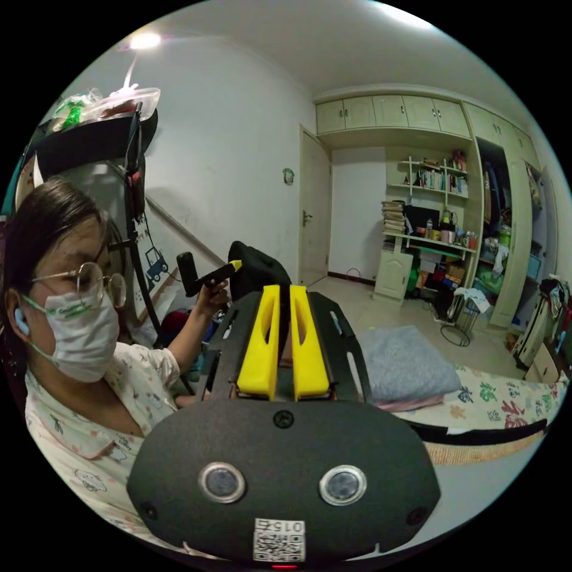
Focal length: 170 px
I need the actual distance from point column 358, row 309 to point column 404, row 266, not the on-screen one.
101.8 centimeters.
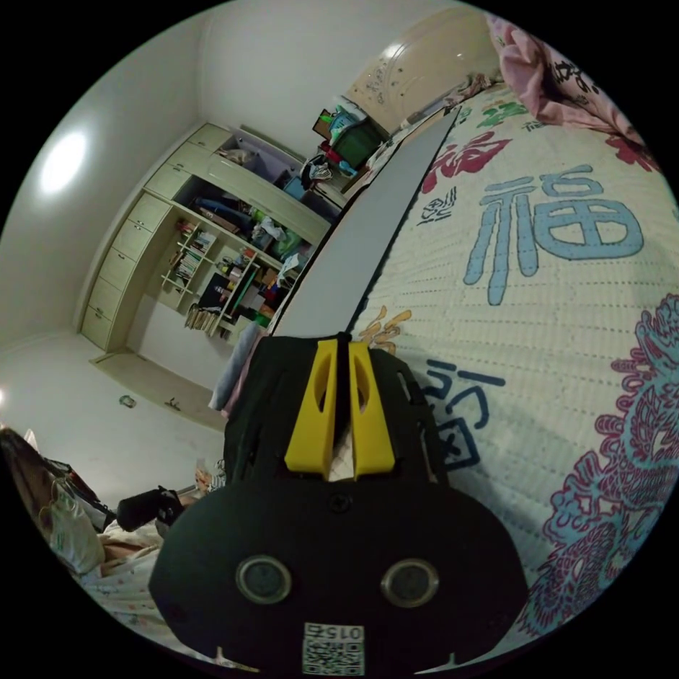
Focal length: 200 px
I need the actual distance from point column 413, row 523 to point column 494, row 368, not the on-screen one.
11.9 centimeters.
